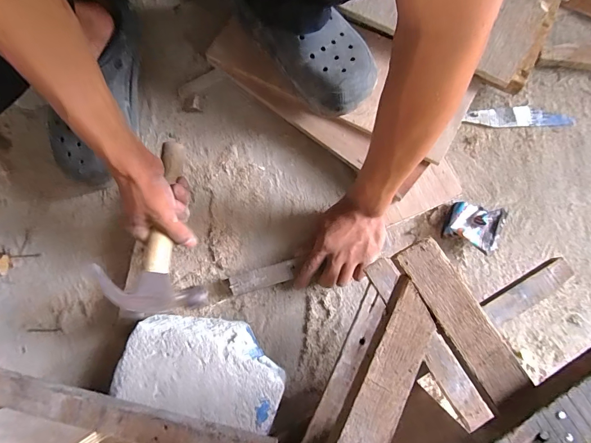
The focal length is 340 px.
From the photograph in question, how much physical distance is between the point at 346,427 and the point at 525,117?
1.757 ft

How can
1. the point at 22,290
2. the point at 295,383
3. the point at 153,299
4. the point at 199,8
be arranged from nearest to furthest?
the point at 153,299 → the point at 295,383 → the point at 22,290 → the point at 199,8

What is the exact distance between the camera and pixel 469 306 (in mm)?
227

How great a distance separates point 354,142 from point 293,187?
113 mm

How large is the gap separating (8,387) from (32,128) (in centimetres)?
39.6

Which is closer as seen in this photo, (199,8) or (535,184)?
(535,184)

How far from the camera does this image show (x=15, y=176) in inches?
21.91

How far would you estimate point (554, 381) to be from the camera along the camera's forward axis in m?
0.205

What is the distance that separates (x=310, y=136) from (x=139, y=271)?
31.6 centimetres

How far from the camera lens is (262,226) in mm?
518

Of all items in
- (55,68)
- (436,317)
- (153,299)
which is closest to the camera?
(436,317)

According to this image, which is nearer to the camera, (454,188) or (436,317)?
(436,317)

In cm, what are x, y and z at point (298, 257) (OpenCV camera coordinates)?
(0.5, 5.1, 48.4)

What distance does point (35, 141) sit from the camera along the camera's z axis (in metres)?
0.574

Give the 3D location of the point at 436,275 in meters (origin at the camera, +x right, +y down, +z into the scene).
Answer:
(0.097, 0.037, 0.232)

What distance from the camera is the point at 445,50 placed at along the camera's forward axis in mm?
234

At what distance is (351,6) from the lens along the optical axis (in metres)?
0.511

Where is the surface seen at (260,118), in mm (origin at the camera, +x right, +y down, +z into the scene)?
(-56, -166, 554)

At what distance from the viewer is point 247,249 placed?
512 millimetres

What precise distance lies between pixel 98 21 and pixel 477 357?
568mm

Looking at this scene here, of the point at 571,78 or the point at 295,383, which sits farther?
the point at 571,78

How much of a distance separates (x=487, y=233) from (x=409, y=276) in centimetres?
30.6

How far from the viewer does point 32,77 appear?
330 mm
